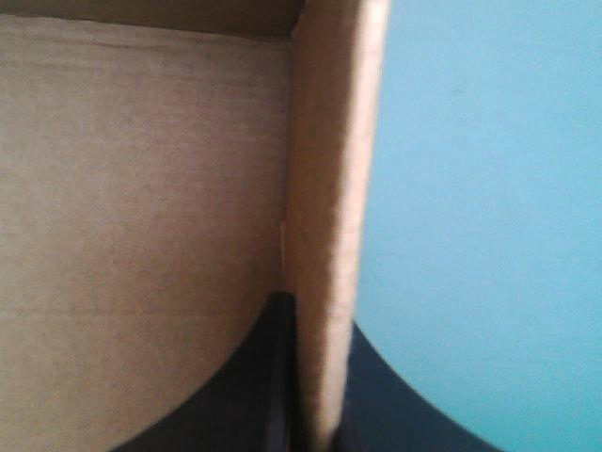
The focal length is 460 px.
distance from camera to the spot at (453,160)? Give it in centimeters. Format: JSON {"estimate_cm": 17.8}
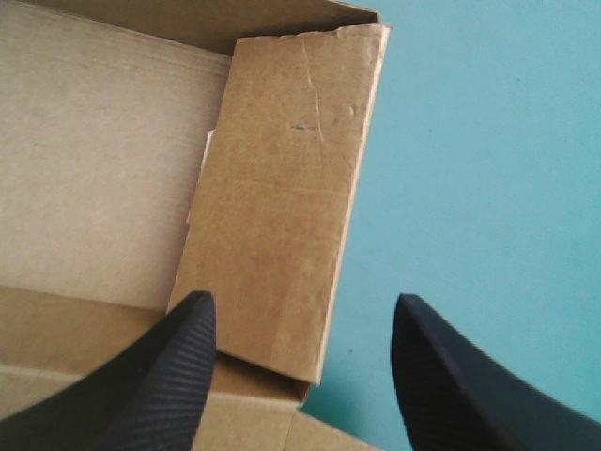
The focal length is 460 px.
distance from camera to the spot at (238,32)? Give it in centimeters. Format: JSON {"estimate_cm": 29.6}
